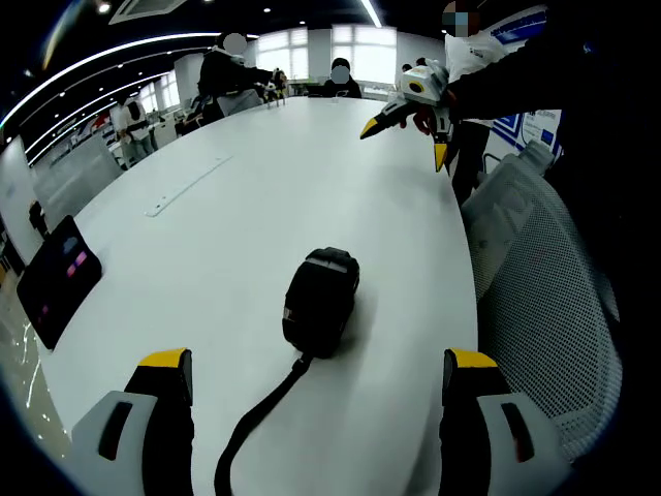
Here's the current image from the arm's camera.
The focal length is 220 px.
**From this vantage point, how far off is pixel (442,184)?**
43 centimetres

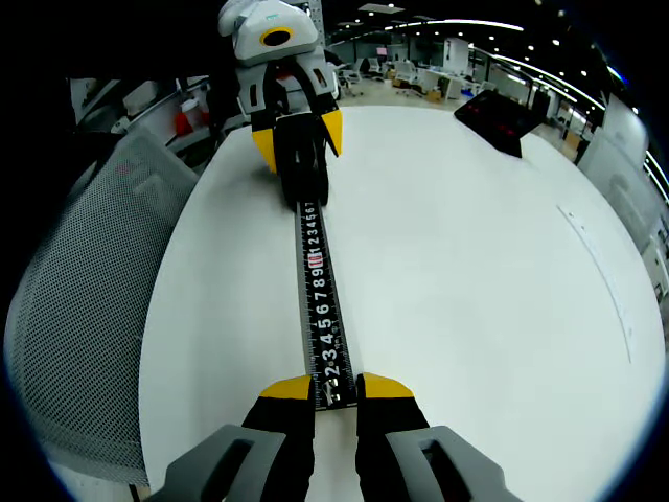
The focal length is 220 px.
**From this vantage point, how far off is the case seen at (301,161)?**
18 centimetres

